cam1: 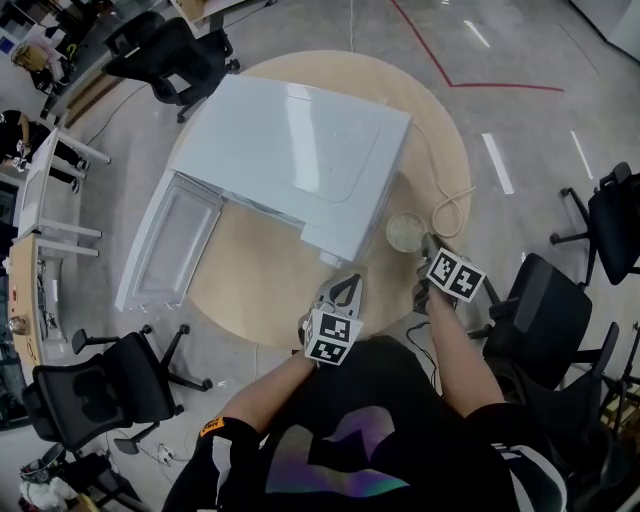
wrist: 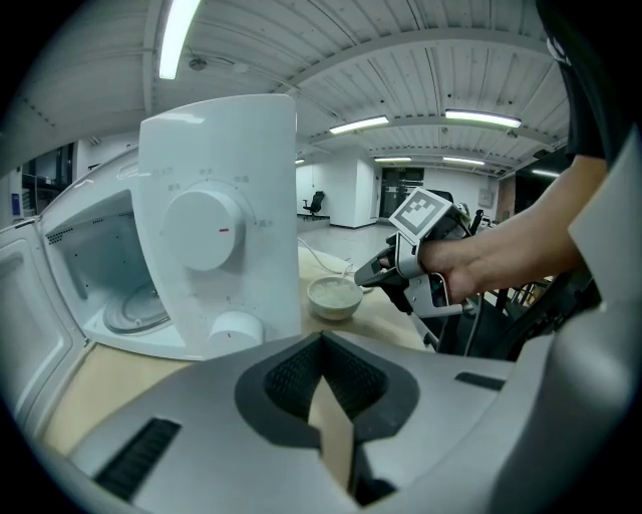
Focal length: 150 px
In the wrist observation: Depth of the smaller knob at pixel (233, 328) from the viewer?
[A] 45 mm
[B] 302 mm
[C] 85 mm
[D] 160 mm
[C] 85 mm
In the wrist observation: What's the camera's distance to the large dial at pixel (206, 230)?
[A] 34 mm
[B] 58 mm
[B] 58 mm
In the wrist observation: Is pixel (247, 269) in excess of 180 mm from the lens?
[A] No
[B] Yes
[A] No
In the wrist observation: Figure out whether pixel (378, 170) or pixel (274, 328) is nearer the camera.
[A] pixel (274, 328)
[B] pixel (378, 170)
[A] pixel (274, 328)
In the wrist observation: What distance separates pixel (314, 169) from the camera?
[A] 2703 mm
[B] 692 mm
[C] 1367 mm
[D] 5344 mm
[D] 5344 mm
